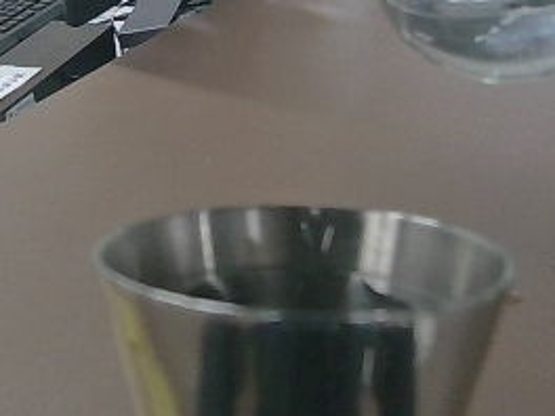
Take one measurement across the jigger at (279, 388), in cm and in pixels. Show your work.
Actual span ≈ 3.5 cm
Endpoints: (131, 388), (469, 388)
Span in the image = 469 - 131 = 338 px
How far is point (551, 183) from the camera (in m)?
0.649
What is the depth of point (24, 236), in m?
0.647
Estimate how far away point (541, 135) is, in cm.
71.5
